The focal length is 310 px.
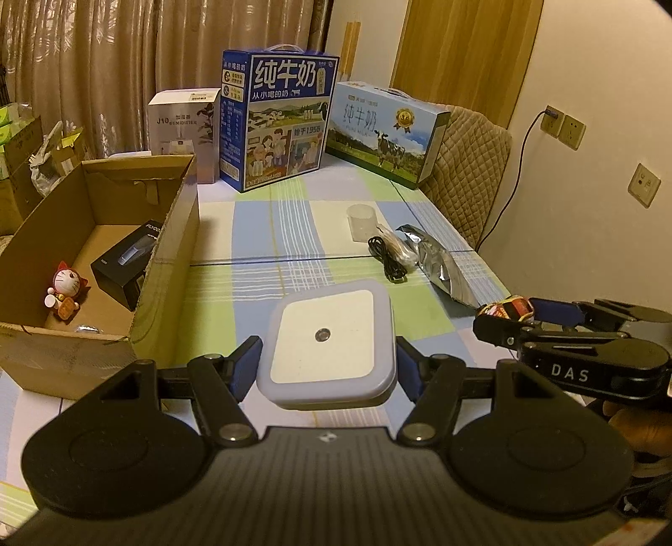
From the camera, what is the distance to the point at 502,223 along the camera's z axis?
1026 millimetres

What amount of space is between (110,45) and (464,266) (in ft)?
5.759

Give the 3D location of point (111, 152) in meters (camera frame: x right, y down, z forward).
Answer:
(-1.204, -0.631, 1.356)

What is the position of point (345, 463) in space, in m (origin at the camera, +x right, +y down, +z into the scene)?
(0.003, 0.038, 0.051)

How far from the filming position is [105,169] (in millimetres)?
392

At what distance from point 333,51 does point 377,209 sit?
99.5cm

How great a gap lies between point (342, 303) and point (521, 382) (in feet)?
0.285

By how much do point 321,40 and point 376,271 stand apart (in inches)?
53.39

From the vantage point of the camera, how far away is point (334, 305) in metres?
0.145

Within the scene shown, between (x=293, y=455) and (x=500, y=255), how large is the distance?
3.932 ft

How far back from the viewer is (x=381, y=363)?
11.5 centimetres

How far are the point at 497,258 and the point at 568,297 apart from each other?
343 millimetres

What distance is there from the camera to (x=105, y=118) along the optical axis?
47.67 inches

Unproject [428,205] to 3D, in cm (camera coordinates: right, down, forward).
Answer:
(23.1, -14.0, 69.0)

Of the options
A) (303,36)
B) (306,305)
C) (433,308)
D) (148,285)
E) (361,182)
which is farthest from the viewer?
(303,36)

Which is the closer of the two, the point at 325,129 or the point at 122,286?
the point at 122,286

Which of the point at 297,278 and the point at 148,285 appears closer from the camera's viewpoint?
the point at 148,285

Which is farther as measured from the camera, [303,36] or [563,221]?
[303,36]

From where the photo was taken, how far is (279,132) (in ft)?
1.885

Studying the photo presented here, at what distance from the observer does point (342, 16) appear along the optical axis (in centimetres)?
103.8

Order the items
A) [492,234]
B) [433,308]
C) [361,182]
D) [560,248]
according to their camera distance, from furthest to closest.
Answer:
[492,234] > [560,248] > [361,182] > [433,308]

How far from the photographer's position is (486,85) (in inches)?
31.58

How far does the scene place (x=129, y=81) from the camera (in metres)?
1.157
